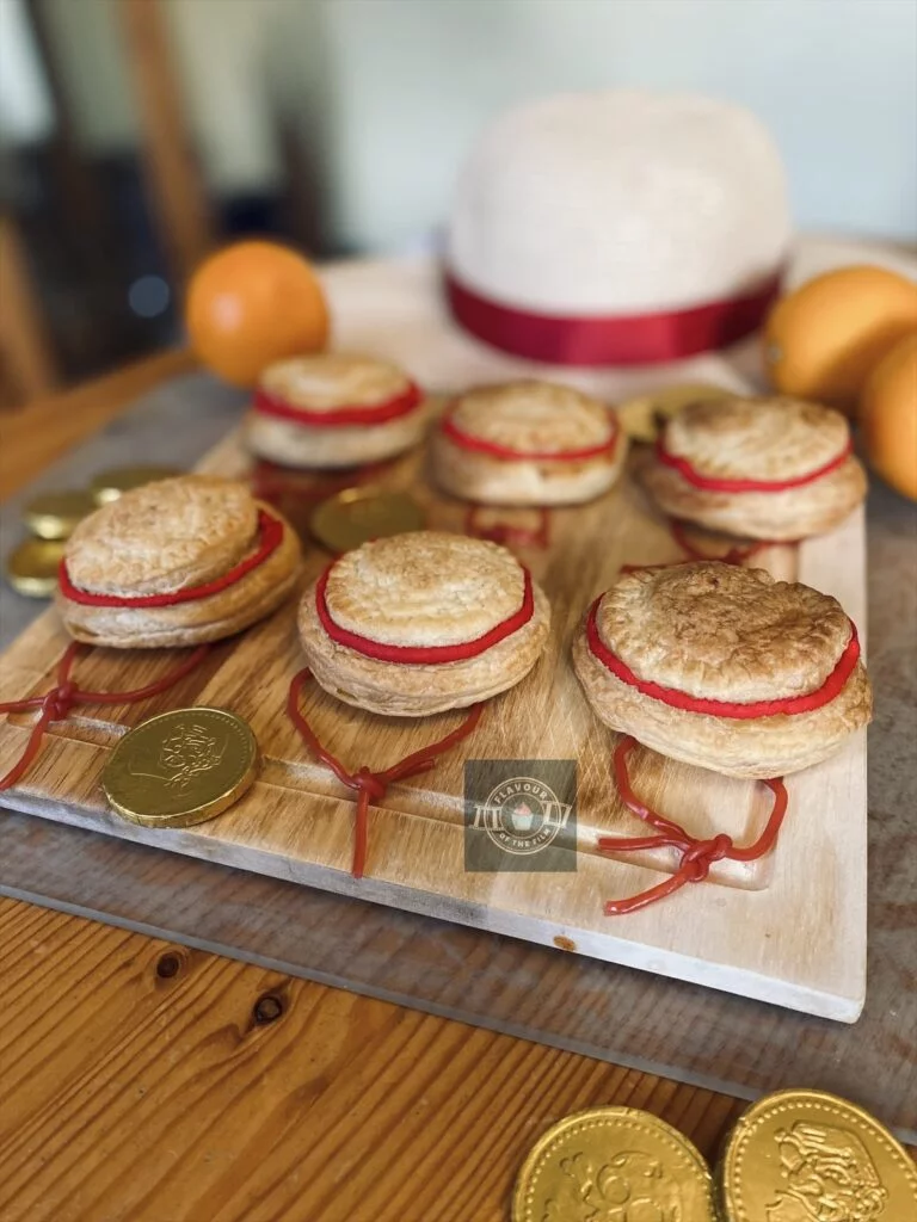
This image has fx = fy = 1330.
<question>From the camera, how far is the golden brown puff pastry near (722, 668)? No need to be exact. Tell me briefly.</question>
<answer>The camera is 15 in from the golden brown puff pastry near (722, 668).</answer>
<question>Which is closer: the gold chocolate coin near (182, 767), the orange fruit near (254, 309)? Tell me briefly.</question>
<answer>I'd say the gold chocolate coin.</answer>
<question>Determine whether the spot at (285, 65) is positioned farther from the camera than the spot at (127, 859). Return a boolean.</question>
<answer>True</answer>
